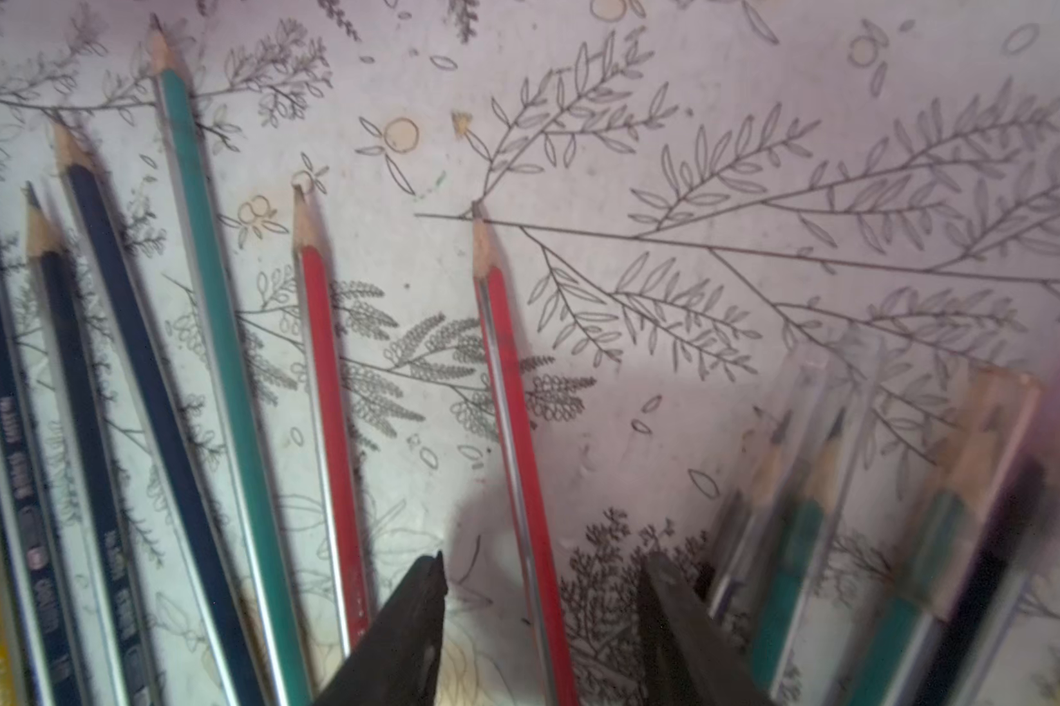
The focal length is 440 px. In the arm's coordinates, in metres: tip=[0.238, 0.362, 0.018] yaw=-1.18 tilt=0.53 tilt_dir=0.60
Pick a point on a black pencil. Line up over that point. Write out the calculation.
Black pencil: pixel (32, 563)
Spot straight below the gripper: (542, 577)
Offset right in the picture ≈ -0.132 m
Offset up in the picture ≈ -0.004 m
Picture right, in the arm's axes = (cos(yaw), sin(yaw)) = (cos(-1.18), sin(-1.18)) = (0.381, -0.925)
Picture up, in the arm's axes = (-sin(yaw), cos(yaw)) = (0.925, 0.381)
Move = offset right × picture right + offset up × picture up = -0.132 × (0.381, -0.925) + (-0.004) × (0.925, 0.381) = (-0.054, 0.121) m
New position = tip + move = (0.238, 0.362) + (-0.054, 0.121) = (0.184, 0.483) m
Length of the move = √((-0.054)² + 0.121²) = 0.133 m
Lined up already (within 0.02 m)? 0.133 ≥ 0.02, so no
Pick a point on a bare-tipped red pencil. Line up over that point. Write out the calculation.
Bare-tipped red pencil: pixel (487, 273)
Spot straight below the gripper: (542, 577)
Offset right in the picture ≈ -0.013 m
Offset up in the picture ≈ 0.065 m
Picture right, in the arm's axes = (cos(yaw), sin(yaw)) = (cos(-1.18), sin(-1.18)) = (0.381, -0.925)
Picture up, in the arm's axes = (-sin(yaw), cos(yaw)) = (0.925, 0.381)
Move = offset right × picture right + offset up × picture up = -0.013 × (0.381, -0.925) + 0.065 × (0.925, 0.381) = (0.055, 0.037) m
New position = tip + move = (0.238, 0.362) + (0.055, 0.037) = (0.293, 0.399) m
Length of the move = √(0.055² + 0.037²) = 0.066 m
Lined up already (within 0.02 m)? 0.066 ≥ 0.02, so no
